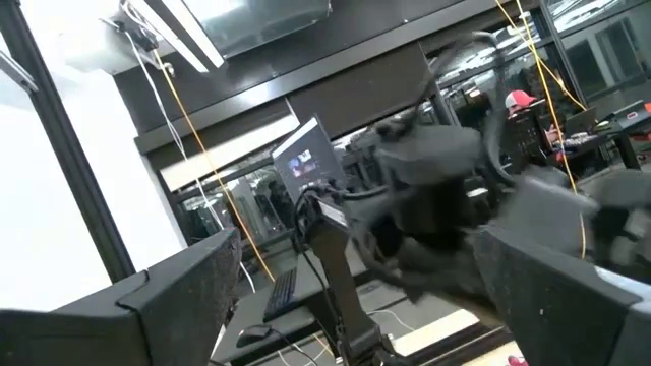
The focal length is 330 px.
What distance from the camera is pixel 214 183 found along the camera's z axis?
3628mm

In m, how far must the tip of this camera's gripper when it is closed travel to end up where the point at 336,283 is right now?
0.497

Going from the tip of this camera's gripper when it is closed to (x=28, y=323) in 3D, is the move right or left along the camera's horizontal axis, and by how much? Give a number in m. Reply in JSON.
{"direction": "left", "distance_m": 0.047}

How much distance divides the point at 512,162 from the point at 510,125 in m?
0.262

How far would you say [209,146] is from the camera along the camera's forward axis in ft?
11.919

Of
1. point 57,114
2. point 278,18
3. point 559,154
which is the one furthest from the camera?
point 278,18

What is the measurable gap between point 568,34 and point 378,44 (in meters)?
2.258

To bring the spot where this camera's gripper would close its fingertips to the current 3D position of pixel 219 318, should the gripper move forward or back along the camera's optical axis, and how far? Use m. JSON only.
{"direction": "back", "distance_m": 0.020}

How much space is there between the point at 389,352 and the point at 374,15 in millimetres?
3648

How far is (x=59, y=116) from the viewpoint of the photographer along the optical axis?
61.5 centimetres

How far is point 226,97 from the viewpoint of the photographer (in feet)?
11.692

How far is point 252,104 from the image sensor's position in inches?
141.05

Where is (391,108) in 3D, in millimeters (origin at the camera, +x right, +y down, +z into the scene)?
(645, -820, 3631)

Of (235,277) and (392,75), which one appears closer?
(235,277)

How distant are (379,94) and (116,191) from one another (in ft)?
9.303

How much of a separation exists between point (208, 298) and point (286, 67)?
3.750 m

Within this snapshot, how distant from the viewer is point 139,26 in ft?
8.823

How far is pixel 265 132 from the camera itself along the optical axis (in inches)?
143.45

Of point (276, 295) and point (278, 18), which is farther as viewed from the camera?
point (278, 18)

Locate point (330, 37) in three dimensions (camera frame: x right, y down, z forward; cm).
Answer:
(-2.9, -158.9, 358.0)

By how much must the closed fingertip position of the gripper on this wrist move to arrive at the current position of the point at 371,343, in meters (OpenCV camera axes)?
(0.066, 0.297, 0.533)

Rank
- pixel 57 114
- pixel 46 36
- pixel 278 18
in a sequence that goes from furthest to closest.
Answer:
pixel 278 18 → pixel 46 36 → pixel 57 114

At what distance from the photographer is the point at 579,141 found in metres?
2.417

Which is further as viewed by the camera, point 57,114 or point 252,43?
point 252,43

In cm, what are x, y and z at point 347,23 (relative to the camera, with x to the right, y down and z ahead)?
(16.0, -173.7, 358.3)

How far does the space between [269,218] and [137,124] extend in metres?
1.754

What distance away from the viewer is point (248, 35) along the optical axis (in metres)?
3.254
